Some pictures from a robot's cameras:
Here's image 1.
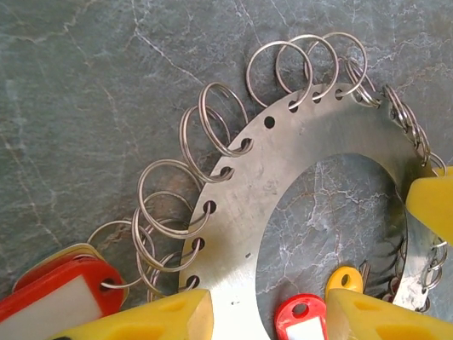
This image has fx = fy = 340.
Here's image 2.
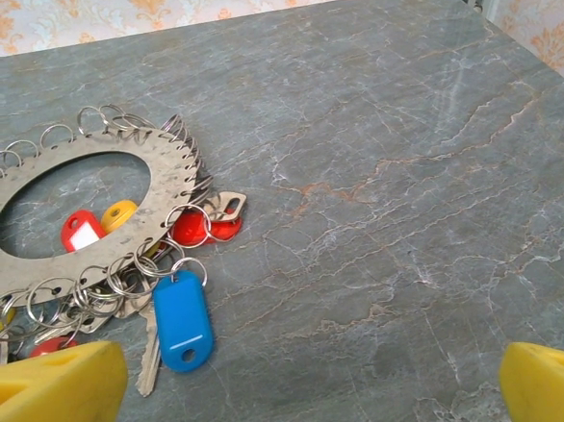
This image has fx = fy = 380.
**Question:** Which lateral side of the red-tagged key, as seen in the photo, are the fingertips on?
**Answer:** right

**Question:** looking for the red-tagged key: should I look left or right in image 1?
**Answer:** right

